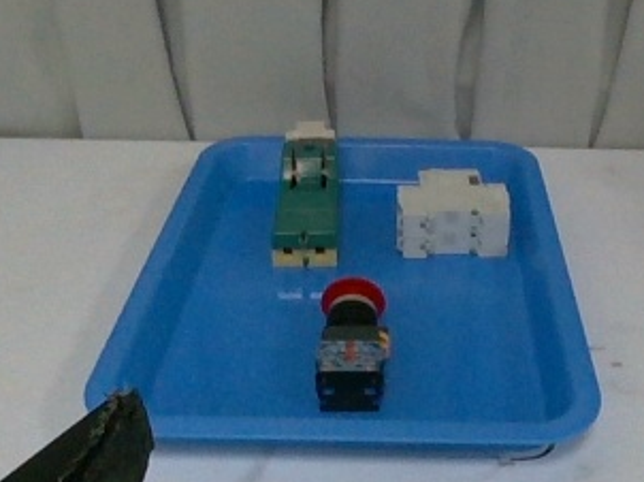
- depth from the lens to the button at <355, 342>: 0.464m
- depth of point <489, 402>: 0.466m
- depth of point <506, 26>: 0.642m
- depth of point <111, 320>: 0.542m
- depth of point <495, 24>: 0.644m
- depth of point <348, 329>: 0.475m
